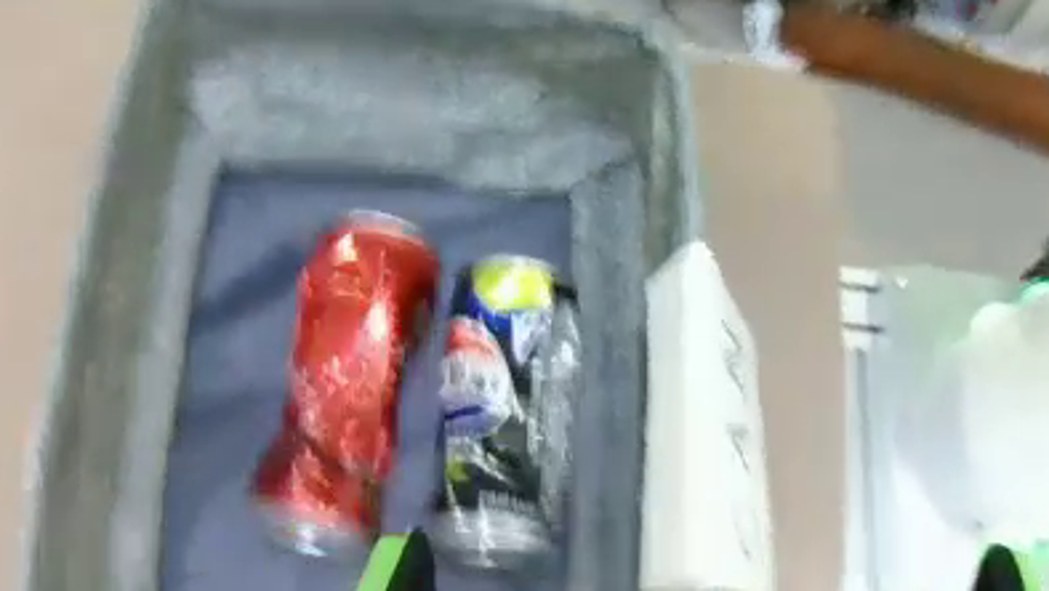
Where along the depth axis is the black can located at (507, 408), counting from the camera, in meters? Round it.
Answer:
It's 0.37m away.
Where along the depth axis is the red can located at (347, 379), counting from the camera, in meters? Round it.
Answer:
It's 0.35m away.
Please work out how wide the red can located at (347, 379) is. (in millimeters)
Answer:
Around 44mm, I'd say.
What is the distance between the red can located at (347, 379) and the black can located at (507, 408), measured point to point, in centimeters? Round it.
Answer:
That's roughly 6cm.
